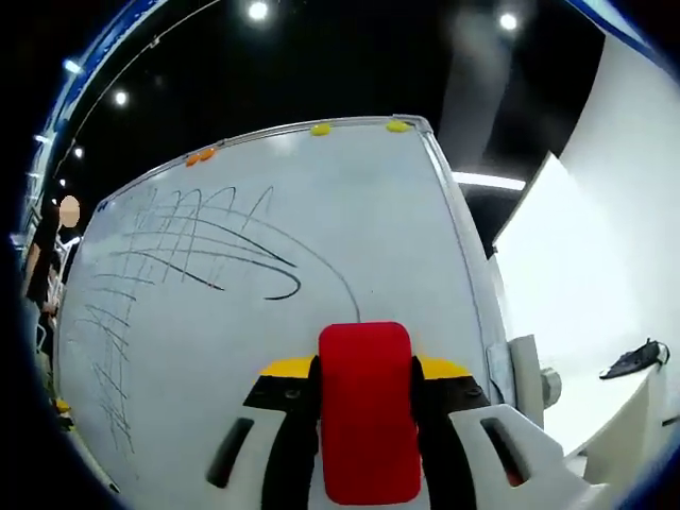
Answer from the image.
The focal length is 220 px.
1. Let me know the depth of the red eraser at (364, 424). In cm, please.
The estimated depth of the red eraser at (364, 424) from the camera is 8.3 cm.
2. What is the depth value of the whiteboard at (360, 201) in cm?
The distance from the camera to the whiteboard at (360, 201) is 18.3 cm.
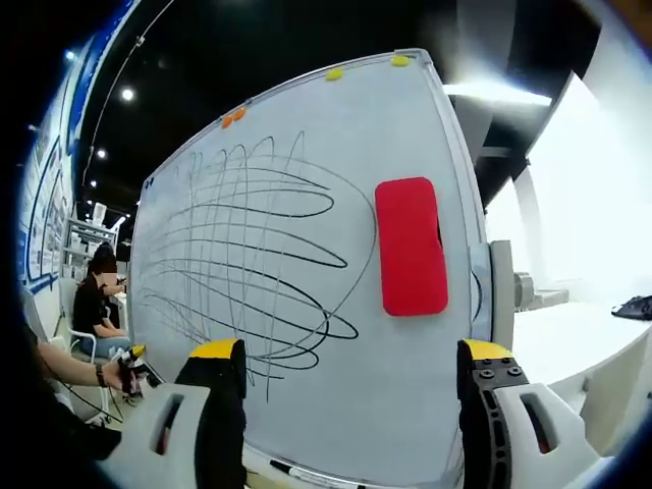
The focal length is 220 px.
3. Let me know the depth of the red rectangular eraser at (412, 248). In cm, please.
The estimated depth of the red rectangular eraser at (412, 248) from the camera is 16.5 cm.
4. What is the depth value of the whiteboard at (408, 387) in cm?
The distance from the camera to the whiteboard at (408, 387) is 16.0 cm.
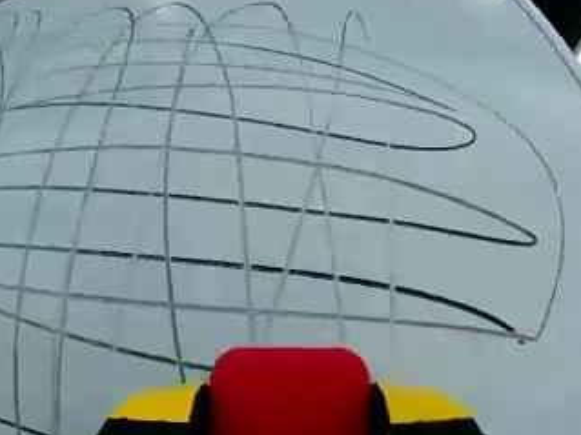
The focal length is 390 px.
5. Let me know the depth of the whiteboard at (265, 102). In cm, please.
The estimated depth of the whiteboard at (265, 102) from the camera is 18.7 cm.
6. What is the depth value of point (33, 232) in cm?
The distance from the camera to point (33, 232) is 14.8 cm.
